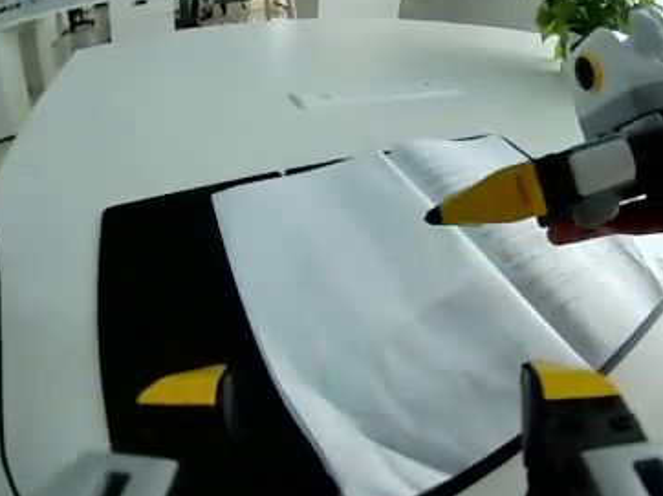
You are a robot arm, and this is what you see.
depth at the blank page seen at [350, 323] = 25.6cm
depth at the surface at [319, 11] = 246.6cm
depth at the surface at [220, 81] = 56.6cm
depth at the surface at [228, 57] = 66.4cm
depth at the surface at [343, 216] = 33.2cm
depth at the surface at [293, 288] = 27.6cm
